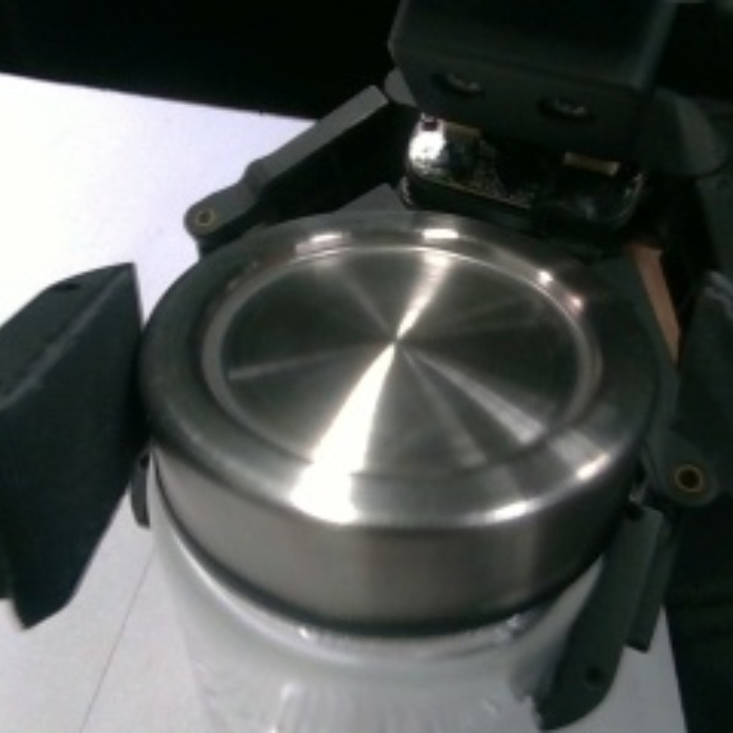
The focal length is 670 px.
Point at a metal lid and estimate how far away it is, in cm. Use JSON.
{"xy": [401, 368], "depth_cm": 9.6}
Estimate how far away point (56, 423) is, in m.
0.075
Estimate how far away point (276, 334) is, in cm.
10.1
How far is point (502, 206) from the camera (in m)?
0.131
